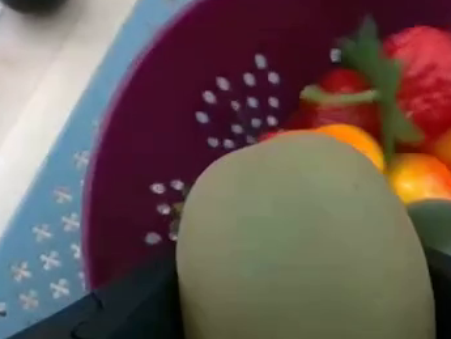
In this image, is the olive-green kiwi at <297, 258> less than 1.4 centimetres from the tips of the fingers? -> nope
